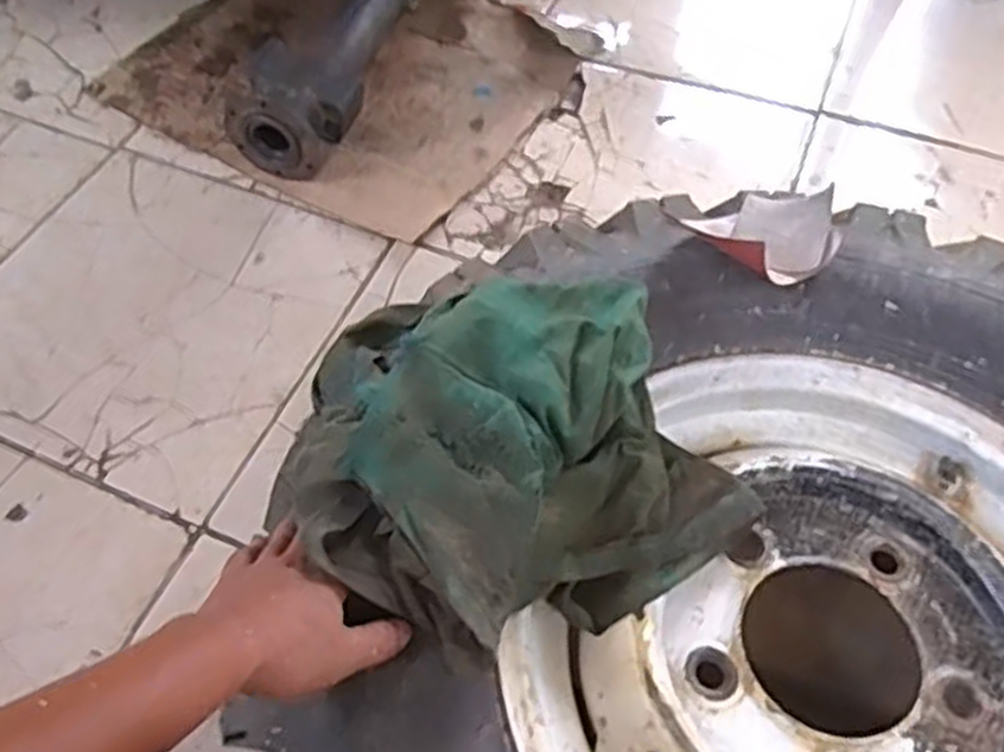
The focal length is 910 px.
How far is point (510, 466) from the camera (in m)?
0.566
